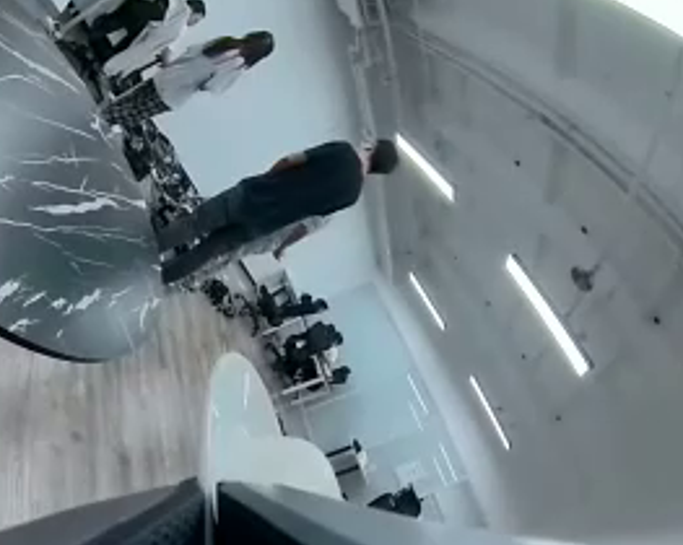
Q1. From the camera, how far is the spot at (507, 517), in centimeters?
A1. Approx. 589.9 cm

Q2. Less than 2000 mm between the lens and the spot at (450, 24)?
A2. No

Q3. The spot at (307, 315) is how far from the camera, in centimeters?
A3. Approx. 594.3 cm

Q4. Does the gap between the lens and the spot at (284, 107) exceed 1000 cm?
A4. No

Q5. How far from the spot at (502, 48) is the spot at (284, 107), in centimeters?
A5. Approx. 279.7 cm

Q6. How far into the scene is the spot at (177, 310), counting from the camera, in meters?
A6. Approx. 2.889 m

